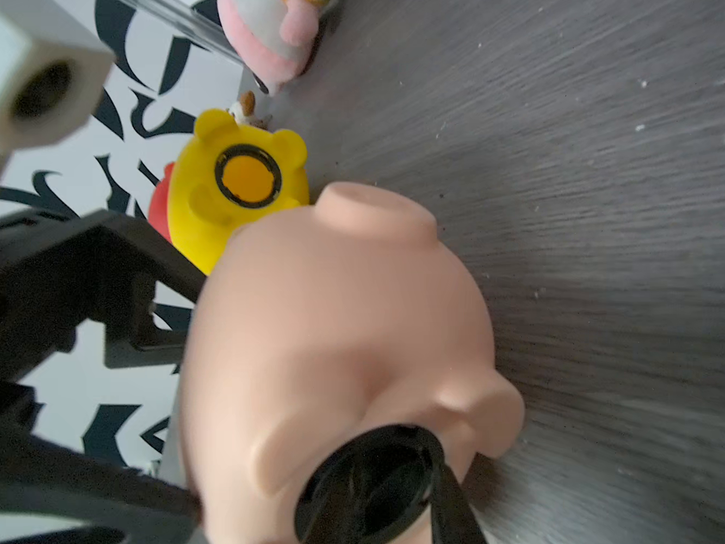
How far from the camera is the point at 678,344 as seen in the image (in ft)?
0.295

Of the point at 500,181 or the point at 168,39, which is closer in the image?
the point at 500,181

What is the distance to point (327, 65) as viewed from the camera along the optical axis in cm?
36.4

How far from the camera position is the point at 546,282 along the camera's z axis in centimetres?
12.6

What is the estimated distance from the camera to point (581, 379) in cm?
11.0

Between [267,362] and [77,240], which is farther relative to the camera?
[77,240]

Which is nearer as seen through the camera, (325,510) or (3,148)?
(325,510)

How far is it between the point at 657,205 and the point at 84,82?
0.557 ft

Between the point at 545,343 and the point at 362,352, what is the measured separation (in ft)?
0.238

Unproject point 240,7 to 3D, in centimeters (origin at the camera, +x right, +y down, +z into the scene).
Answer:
(-11.0, -22.7, 35.4)

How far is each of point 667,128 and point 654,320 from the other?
0.181 ft

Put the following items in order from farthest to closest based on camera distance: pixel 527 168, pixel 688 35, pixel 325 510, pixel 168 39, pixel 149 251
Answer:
pixel 168 39 → pixel 149 251 → pixel 527 168 → pixel 688 35 → pixel 325 510

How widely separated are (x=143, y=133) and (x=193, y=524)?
0.730 metres

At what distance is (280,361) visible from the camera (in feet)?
0.301

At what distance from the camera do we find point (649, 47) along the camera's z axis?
11.0 centimetres

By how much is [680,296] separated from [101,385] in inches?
31.05

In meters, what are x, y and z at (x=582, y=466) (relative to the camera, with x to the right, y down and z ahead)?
(0.068, 0.056, 0.106)

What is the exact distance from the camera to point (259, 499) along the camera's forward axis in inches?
3.57

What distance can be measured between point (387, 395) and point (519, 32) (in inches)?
6.33

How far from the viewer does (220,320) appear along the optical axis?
105 millimetres

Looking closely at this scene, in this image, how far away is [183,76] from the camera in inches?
28.04

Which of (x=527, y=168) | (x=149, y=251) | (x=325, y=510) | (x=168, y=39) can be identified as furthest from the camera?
(x=168, y=39)

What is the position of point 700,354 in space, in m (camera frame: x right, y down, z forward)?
(0.089, 0.020, 0.086)
